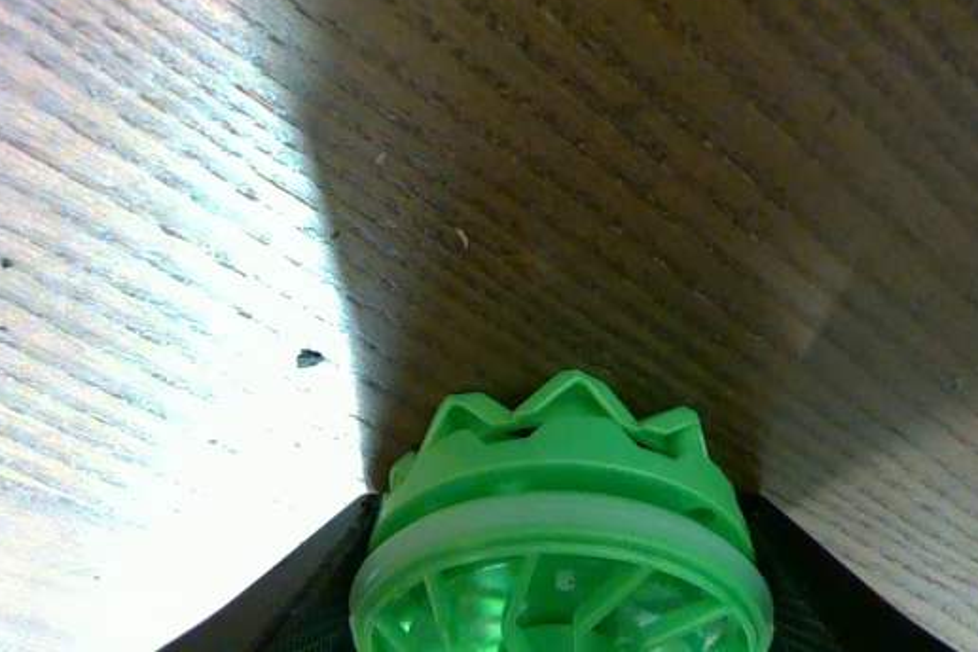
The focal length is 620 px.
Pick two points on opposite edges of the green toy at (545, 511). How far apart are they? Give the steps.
Actual span ~ 4.5 cm
Endpoints: (381, 511), (740, 511)
Span in pixels = 740 - 381 = 359 px
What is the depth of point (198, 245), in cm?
6.9
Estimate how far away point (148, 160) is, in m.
0.064
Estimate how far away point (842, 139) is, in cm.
6.0
